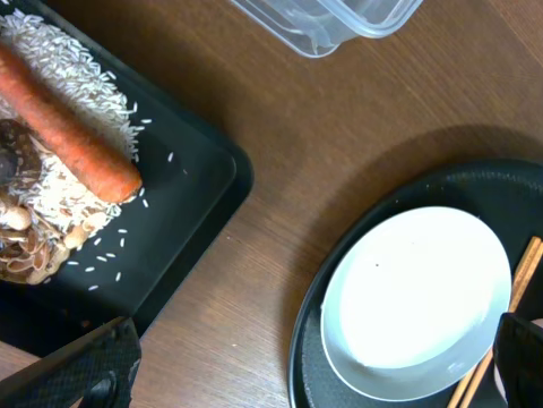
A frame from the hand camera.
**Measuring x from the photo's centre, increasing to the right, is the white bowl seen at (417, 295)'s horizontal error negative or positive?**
positive

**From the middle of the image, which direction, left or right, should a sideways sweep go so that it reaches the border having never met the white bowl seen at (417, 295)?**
left

